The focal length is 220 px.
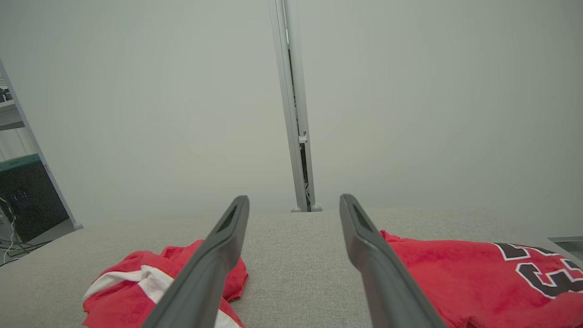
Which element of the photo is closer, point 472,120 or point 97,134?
point 472,120

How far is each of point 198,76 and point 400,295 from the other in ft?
2.58

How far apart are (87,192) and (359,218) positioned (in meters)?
1.15

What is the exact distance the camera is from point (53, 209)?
55.14 inches

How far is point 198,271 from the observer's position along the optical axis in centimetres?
6.6

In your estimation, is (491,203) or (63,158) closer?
(491,203)

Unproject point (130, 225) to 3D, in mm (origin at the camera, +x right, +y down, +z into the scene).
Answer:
(-401, 107, 553)

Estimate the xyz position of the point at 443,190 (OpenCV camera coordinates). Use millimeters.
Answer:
(494, 25, 719)

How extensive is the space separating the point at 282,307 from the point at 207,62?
0.70 m

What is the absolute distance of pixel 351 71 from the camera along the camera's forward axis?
63.9 centimetres

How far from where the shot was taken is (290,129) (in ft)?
2.35

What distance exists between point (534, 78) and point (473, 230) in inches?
21.57

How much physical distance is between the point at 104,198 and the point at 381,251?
1.11m

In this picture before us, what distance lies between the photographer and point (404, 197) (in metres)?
0.75

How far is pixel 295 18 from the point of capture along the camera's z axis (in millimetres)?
613

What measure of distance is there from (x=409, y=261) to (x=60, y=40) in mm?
1131

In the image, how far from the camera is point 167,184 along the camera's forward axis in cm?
82.2

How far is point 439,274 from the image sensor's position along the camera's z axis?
0.786 feet

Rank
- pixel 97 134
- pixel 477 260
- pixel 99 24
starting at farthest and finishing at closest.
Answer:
pixel 97 134, pixel 99 24, pixel 477 260

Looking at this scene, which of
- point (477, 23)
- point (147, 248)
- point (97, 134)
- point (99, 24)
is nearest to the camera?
point (147, 248)

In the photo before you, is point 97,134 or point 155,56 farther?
point 97,134

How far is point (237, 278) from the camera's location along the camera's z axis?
0.889ft

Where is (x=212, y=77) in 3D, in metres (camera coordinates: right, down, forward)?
(-0.241, -0.322, 0.683)
